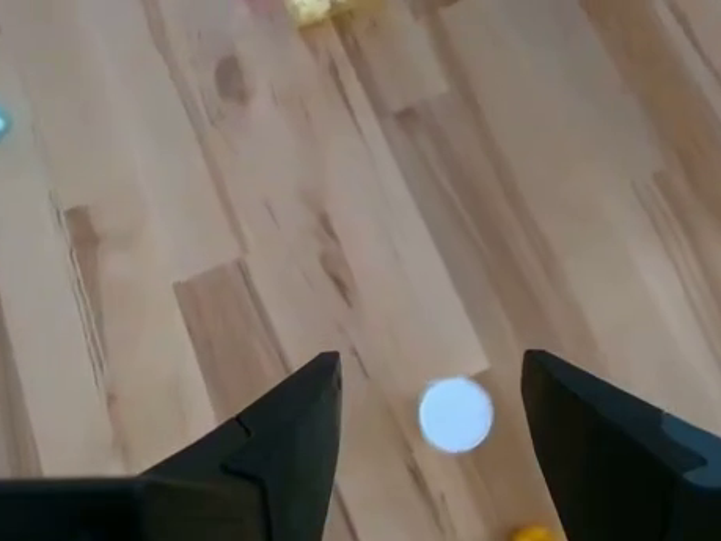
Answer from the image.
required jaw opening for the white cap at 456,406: 1.0 inches
